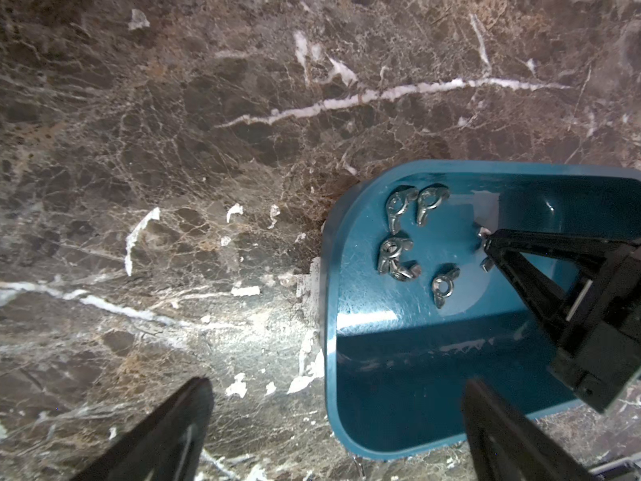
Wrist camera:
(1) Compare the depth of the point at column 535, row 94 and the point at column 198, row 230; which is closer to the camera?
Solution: The point at column 198, row 230
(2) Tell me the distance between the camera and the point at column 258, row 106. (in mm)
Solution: 162 mm
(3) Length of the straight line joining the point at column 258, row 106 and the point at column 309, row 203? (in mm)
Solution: 62 mm
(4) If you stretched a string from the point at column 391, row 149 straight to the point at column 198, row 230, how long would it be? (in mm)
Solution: 137 mm
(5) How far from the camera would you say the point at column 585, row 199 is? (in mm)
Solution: 207 mm
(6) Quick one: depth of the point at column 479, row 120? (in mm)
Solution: 196 mm
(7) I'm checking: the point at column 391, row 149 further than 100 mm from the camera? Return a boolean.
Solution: True
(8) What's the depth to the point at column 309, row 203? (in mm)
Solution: 181 mm
